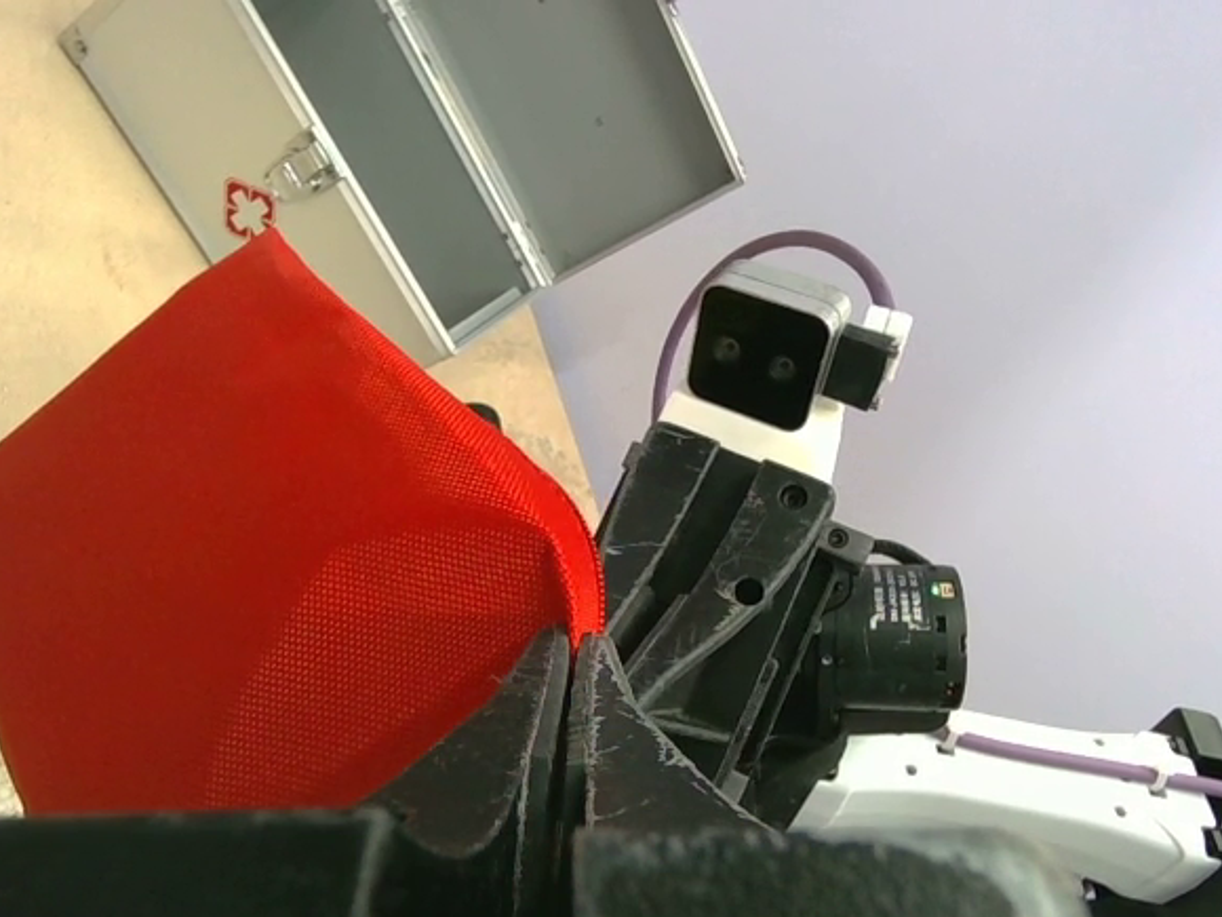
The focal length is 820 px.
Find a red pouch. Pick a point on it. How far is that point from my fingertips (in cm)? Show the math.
Where the fingertips would meet: pixel (572, 648), depth ≈ 14.8 cm
Red pouch: pixel (247, 570), depth ≈ 17.6 cm
Ahead = object depth - fingertip depth = 17.6 - 14.8 = 2.8 cm
Right of the fingertips ≈ -7.1 cm
Down from the fingertips ≈ -1.2 cm
Distance = √(ahead² + right² + down²) = √(2.8² + (-7.1)² + (-1.2)²) = 7.7 cm
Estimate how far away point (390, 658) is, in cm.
16.3
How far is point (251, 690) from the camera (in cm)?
16.6
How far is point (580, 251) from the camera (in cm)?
61.1
